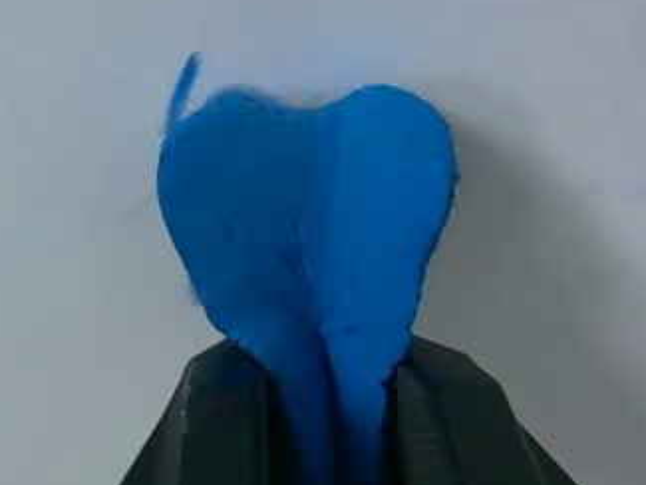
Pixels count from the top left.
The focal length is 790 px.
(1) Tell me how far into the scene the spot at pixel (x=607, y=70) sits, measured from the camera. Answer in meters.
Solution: 0.104 meters
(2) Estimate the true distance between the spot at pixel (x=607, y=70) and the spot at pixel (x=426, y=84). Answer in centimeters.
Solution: 2.2 centimeters
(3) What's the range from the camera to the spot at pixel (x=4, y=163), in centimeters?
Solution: 10.6 centimeters
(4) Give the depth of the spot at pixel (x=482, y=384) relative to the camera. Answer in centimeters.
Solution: 7.8 centimeters
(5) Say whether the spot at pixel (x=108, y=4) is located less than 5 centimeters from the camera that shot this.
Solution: No
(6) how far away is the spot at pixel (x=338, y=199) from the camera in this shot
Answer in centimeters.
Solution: 8.9 centimeters
